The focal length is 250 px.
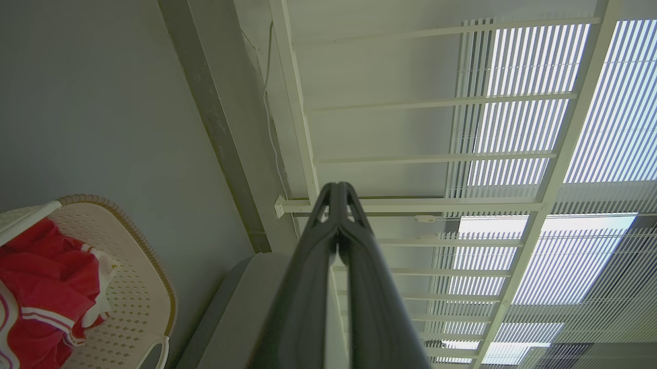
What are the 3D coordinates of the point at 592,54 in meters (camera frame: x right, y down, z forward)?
(0.693, -0.317, 0.602)

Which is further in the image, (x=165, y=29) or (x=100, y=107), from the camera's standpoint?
(x=165, y=29)

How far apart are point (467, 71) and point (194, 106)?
84.2 cm

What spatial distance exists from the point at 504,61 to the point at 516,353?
1.802 m

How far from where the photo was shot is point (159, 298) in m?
0.412

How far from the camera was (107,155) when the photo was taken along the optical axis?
1.460ft

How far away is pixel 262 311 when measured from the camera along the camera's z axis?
1.928ft

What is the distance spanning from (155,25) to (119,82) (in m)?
0.180

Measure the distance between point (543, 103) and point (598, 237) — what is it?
2.502 ft

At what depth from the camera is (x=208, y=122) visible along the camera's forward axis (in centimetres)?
69.9

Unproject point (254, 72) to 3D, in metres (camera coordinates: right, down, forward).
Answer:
(-0.257, -0.364, 0.872)

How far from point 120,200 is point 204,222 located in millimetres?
247

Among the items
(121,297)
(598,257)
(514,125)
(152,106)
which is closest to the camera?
(121,297)

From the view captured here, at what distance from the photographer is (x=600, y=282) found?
1148 mm

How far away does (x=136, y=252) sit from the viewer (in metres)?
0.378

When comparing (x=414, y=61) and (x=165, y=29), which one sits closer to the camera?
(x=165, y=29)

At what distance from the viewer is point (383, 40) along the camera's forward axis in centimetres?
83.3

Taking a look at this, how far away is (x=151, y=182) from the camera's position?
0.535 meters

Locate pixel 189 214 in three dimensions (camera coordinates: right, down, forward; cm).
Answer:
(-36.0, 10.3, 64.3)

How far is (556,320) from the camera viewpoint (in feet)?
4.325

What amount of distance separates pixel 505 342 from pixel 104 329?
1993 millimetres

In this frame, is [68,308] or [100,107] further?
[100,107]

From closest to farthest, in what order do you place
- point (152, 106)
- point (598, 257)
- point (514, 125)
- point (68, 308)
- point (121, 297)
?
point (68, 308) → point (121, 297) → point (152, 106) → point (514, 125) → point (598, 257)
